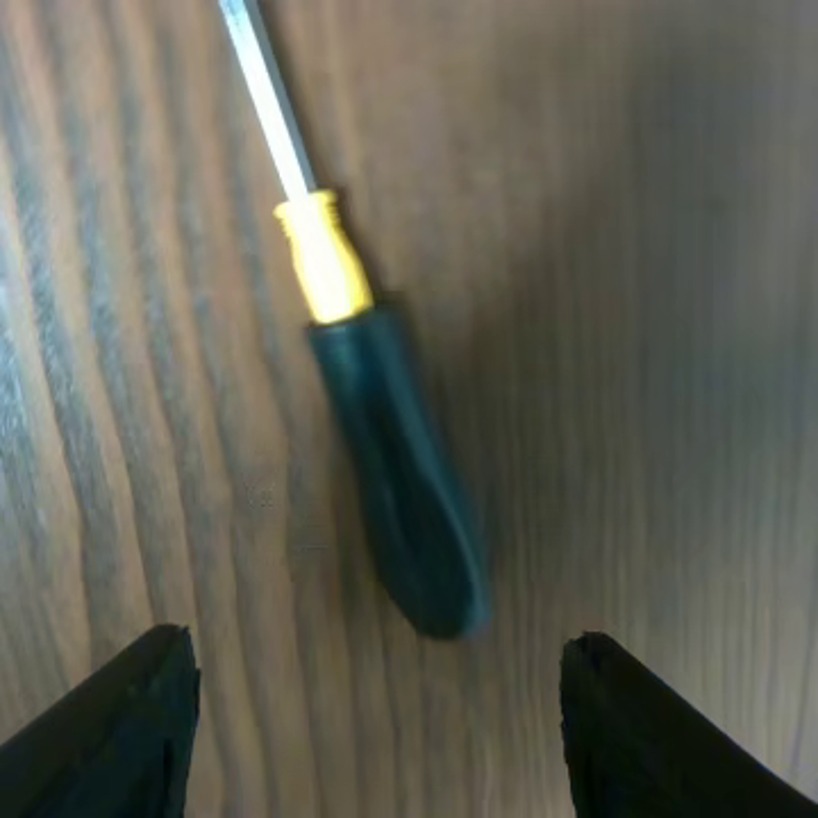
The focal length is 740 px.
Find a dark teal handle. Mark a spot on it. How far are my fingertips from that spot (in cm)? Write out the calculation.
Where the fingertips would meet: at (379, 671), depth: about 9.5 cm
Dark teal handle: at (430, 557), depth: about 17.7 cm
Forward = object depth - fingertip depth = 17.7 - 9.5 = 8.2 cm
Right of the fingertips: about 1.1 cm
Down from the fingertips: about 0.2 cm
Straight-line distance = sqrt(forward^2 + right^2 + down^2) = sqrt(8.2^2 + 1.1^2 + 0.2^2) = 8.3 cm
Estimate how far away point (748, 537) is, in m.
0.210
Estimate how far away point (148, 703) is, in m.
0.077
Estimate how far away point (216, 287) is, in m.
0.150
